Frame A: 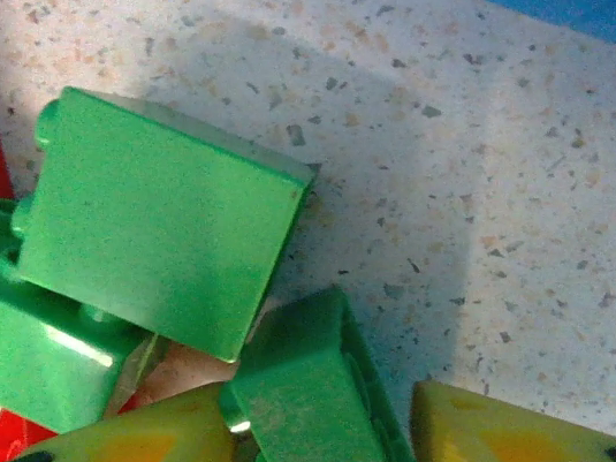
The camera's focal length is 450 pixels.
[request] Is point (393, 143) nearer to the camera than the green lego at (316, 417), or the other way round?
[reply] the green lego at (316, 417)
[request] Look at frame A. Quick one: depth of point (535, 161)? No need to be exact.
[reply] approximately 93 mm
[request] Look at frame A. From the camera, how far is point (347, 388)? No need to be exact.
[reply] approximately 70 mm
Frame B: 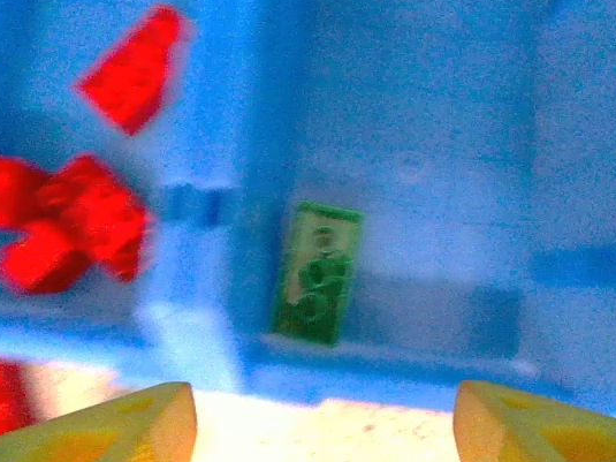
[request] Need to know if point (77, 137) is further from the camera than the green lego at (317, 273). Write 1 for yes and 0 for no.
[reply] 1
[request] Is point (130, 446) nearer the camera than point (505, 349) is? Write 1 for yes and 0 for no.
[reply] 1
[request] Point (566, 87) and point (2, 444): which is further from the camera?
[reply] point (566, 87)
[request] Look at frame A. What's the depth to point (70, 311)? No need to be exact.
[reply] approximately 76 mm
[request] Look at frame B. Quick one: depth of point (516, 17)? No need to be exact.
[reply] approximately 239 mm
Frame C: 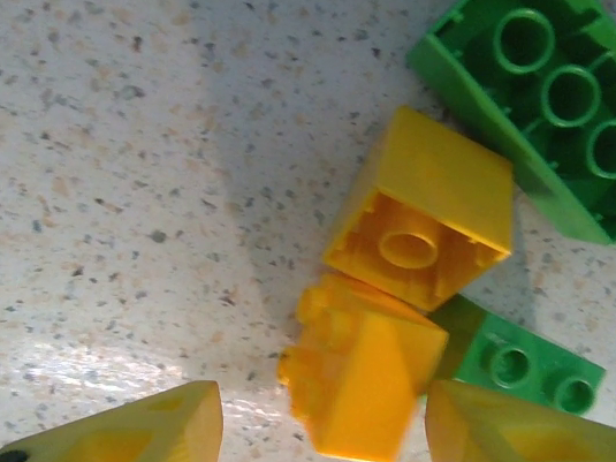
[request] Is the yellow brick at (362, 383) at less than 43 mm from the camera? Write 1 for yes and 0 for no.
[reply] 0
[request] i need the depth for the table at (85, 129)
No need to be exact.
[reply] approximately 114 mm
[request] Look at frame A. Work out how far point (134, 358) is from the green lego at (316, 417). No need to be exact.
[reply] approximately 33 mm
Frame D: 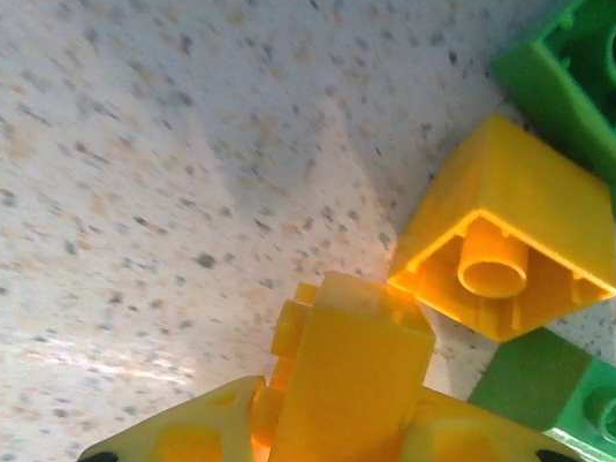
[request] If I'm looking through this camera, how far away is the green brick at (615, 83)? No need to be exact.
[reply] approximately 84 mm
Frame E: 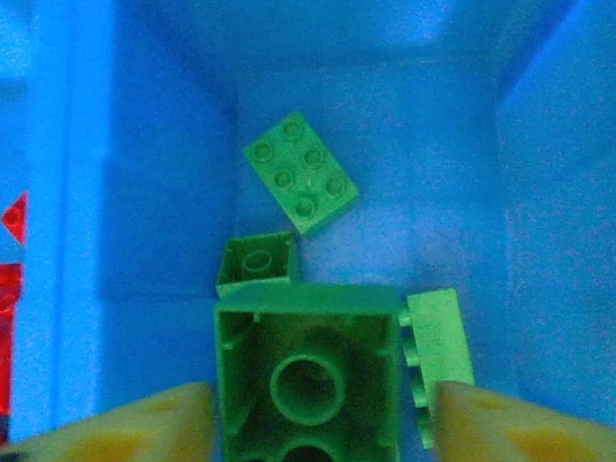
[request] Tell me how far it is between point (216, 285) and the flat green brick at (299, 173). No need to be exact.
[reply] approximately 59 mm
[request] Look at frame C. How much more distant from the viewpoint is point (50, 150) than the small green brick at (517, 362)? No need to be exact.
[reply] approximately 21 mm
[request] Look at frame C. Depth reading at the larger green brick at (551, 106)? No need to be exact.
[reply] approximately 105 mm
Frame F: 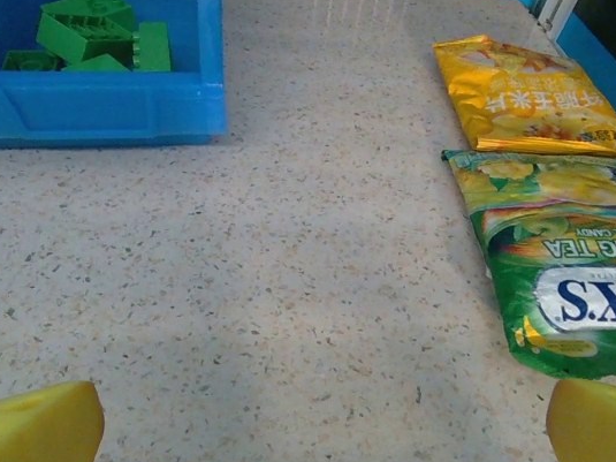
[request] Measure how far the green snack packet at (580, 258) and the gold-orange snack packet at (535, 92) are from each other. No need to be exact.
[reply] approximately 162 mm
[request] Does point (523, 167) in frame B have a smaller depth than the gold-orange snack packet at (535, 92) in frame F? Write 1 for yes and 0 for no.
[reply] 1
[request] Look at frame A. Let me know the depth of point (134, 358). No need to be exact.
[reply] approximately 79 mm
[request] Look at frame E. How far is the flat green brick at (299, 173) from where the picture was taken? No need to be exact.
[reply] approximately 197 mm
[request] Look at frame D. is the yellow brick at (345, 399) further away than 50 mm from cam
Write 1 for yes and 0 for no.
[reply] 1
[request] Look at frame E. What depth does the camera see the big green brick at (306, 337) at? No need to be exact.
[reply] approximately 94 mm
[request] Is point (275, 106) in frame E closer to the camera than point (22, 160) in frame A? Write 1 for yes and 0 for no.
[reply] 0
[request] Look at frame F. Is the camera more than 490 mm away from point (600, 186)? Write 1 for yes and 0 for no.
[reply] 0
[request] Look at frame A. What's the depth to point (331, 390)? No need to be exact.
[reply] approximately 70 mm
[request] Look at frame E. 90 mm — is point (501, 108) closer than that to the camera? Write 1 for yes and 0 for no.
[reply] 0
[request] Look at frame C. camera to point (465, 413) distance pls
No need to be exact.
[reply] approximately 73 mm
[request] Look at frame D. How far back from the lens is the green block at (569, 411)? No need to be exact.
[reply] approximately 83 mm
